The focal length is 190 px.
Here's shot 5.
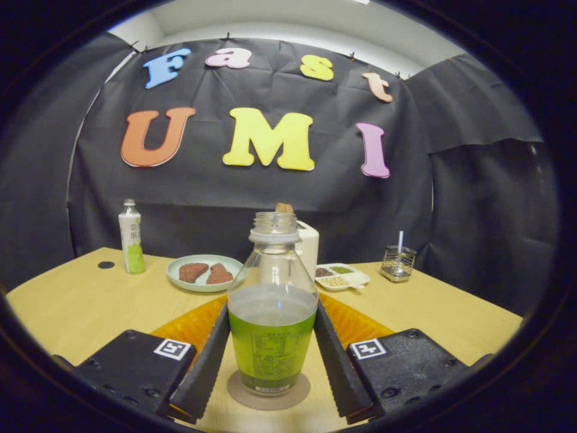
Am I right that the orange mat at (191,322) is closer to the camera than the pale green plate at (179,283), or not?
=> Yes.
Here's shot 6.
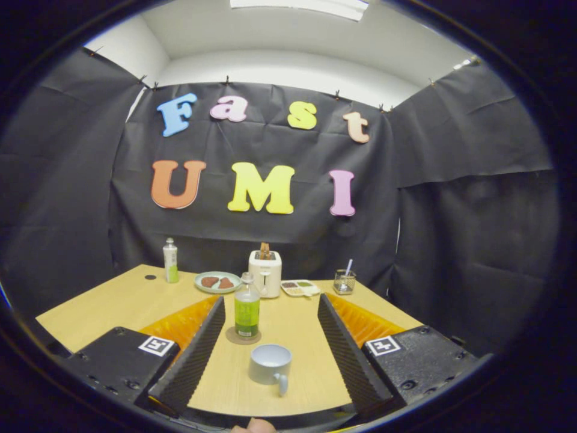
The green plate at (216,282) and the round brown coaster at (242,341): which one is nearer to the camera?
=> round brown coaster
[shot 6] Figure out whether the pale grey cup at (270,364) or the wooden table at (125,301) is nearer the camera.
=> pale grey cup
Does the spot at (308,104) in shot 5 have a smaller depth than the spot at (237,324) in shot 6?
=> No.
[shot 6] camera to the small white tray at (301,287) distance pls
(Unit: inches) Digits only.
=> 30.5
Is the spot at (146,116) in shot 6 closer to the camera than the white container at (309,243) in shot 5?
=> No.
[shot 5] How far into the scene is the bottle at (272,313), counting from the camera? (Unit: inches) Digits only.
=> 3.7
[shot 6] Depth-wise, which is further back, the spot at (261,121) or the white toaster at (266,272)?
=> spot at (261,121)
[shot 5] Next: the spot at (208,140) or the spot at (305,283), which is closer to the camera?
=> spot at (305,283)
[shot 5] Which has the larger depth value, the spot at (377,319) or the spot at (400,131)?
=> spot at (400,131)
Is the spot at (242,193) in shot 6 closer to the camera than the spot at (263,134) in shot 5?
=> No.
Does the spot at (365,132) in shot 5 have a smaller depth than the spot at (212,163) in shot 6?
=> Yes.
